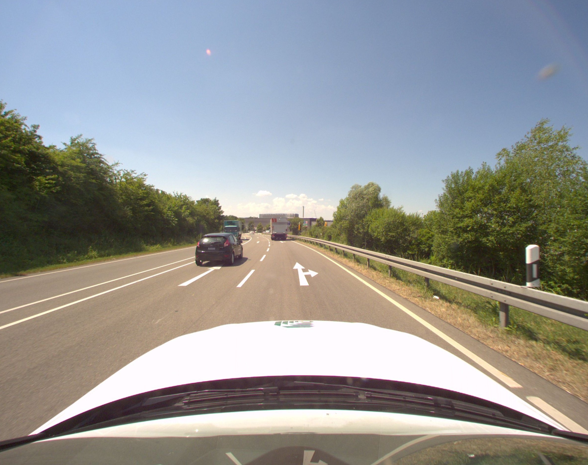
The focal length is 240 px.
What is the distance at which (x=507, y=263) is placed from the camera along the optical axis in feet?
48.1

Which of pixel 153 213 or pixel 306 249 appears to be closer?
pixel 306 249

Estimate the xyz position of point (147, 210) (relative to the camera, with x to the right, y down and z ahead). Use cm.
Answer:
(-1495, -225, 2428)

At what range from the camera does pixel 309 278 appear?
25.9 ft

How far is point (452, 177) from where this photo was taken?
650 inches

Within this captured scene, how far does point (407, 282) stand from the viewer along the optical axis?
21.8 feet

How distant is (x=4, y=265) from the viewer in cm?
996

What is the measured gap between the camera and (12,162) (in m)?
12.5

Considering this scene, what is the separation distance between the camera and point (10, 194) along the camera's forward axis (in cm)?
1185

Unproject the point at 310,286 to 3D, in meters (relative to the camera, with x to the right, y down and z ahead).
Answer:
(0.45, 1.48, 6.63)

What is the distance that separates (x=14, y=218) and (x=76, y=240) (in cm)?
398

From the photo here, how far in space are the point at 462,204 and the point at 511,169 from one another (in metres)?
3.00

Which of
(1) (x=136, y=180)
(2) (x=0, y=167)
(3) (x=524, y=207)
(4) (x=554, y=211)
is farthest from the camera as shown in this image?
(1) (x=136, y=180)

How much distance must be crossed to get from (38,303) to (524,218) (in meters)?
20.8

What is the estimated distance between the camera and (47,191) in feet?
44.9

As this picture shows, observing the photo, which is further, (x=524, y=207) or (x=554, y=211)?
(x=524, y=207)

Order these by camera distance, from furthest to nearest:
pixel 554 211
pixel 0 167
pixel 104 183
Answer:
1. pixel 104 183
2. pixel 0 167
3. pixel 554 211

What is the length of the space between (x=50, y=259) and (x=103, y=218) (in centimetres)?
767

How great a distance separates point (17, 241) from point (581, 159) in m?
30.0

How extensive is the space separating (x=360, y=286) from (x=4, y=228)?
698 inches

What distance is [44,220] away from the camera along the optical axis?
45.1 ft

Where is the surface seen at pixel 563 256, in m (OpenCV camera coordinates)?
(13.40, 1.20, 12.12)

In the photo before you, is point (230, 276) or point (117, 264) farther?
point (117, 264)
